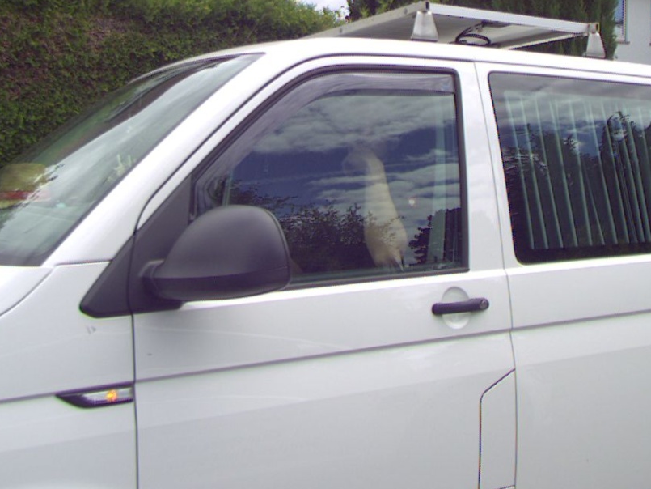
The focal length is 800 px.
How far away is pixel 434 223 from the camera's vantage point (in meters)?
2.34

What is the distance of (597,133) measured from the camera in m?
2.78

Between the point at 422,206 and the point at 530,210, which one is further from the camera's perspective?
the point at 530,210

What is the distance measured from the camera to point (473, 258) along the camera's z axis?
2.32 metres

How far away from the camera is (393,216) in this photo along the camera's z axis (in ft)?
8.00

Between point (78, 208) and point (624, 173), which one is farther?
point (624, 173)

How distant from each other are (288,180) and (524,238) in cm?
115

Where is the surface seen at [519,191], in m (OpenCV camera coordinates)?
(0.60, -0.16, 2.49)

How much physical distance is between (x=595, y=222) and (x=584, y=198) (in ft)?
0.27

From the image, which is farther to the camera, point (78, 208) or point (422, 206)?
point (422, 206)

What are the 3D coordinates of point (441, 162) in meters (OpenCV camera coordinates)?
(0.33, -0.23, 2.30)

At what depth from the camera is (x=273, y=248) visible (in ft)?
8.95

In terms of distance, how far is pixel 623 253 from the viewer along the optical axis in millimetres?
2689

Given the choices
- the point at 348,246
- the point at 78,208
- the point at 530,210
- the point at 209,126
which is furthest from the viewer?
the point at 530,210

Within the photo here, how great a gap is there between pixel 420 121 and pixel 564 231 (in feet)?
1.98

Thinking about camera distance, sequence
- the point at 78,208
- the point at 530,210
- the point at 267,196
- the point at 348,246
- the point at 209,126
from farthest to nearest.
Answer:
the point at 267,196 → the point at 530,210 → the point at 348,246 → the point at 209,126 → the point at 78,208

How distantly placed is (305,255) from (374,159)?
372 mm

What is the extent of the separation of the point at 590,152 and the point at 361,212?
968mm

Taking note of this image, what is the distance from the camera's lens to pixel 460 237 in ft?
7.59

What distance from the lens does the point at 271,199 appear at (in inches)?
131

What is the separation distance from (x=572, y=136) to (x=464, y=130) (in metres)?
0.53

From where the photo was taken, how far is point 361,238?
225cm

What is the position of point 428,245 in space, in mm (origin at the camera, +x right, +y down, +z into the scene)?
(300, 1, 2355)
